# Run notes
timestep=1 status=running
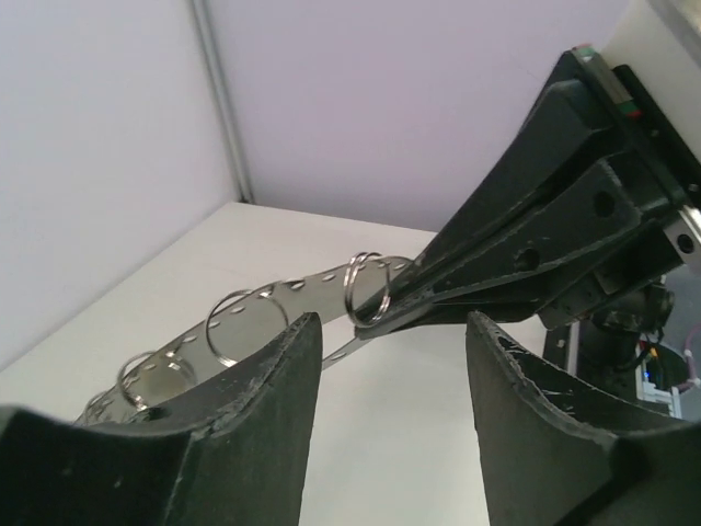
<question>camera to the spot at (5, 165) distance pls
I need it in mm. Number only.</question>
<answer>669</answer>
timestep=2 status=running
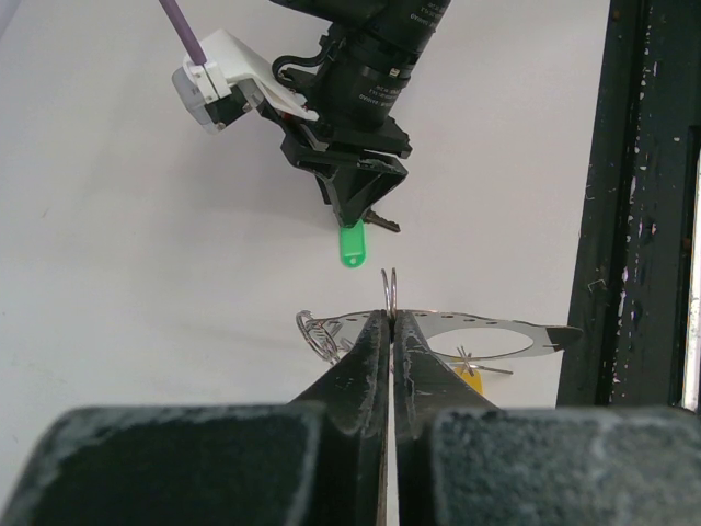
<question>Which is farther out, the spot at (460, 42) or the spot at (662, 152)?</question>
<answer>spot at (460, 42)</answer>
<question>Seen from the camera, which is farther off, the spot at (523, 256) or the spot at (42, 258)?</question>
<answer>spot at (42, 258)</answer>
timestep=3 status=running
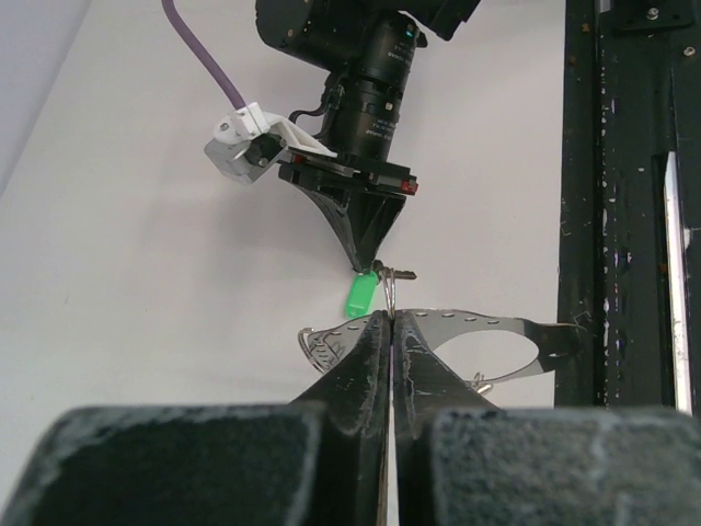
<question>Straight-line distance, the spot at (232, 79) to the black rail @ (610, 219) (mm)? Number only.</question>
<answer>472</answer>
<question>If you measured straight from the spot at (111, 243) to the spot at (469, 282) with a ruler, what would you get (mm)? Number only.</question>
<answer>410</answer>
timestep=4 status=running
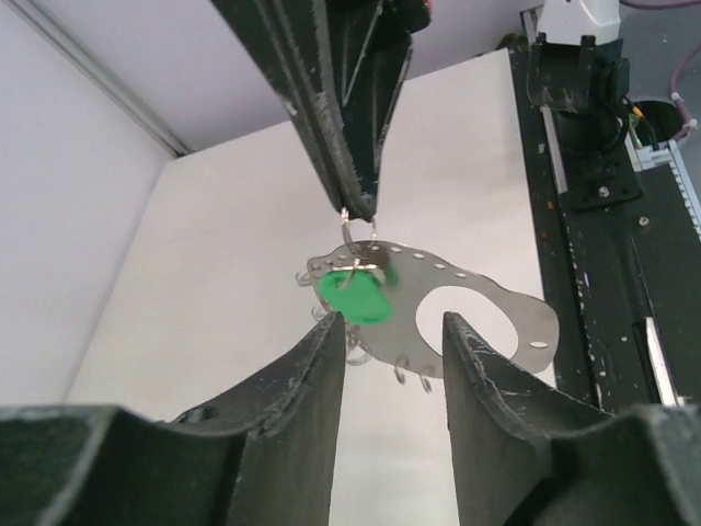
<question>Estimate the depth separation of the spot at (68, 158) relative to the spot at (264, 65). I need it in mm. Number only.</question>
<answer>679</answer>
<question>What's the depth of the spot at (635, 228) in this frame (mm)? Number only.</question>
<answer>451</answer>
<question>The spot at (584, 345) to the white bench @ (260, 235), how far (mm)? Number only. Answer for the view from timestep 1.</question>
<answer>620</answer>
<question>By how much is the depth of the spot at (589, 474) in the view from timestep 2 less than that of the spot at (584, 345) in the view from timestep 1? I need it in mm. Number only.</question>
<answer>545</answer>
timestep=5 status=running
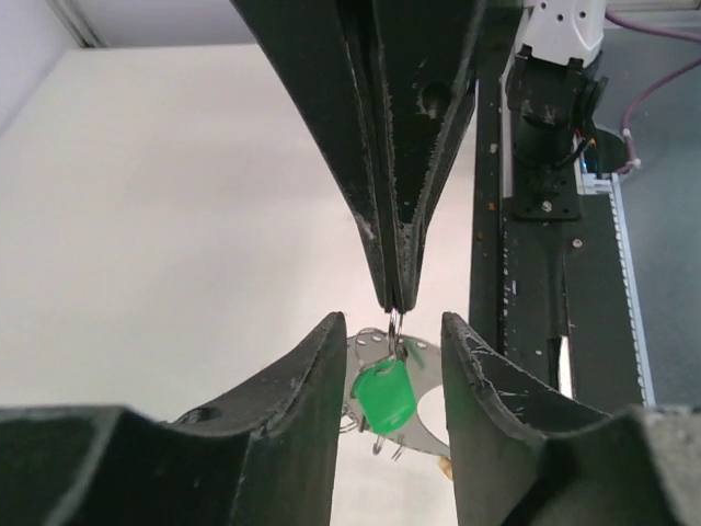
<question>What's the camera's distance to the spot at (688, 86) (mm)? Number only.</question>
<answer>562</answer>
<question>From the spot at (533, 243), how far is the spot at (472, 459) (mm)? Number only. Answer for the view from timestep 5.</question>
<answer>441</answer>
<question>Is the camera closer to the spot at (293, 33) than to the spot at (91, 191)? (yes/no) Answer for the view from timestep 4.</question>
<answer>yes</answer>
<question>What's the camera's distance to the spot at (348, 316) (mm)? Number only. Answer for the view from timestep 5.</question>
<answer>486</answer>
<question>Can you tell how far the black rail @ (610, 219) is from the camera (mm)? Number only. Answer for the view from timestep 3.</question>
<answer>380</answer>
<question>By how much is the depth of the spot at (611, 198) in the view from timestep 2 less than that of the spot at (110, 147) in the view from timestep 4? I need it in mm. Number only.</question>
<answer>536</answer>
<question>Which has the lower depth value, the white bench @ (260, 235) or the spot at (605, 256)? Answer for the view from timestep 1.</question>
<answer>spot at (605, 256)</answer>
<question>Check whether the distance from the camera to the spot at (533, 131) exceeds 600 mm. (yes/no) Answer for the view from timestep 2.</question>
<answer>no</answer>
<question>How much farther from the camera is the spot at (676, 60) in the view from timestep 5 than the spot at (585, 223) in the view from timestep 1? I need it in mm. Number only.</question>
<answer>452</answer>
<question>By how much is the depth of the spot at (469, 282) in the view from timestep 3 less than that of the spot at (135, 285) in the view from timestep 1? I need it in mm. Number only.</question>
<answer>435</answer>
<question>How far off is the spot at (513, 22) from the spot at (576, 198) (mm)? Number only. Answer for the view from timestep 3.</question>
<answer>225</answer>
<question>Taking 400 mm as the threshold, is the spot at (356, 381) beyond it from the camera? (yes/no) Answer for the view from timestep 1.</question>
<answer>yes</answer>
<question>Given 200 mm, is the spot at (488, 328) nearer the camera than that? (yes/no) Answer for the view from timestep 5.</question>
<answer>no</answer>
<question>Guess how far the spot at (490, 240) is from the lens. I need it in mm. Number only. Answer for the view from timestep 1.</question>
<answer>164</answer>
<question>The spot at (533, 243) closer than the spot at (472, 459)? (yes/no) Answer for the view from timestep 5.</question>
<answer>no</answer>
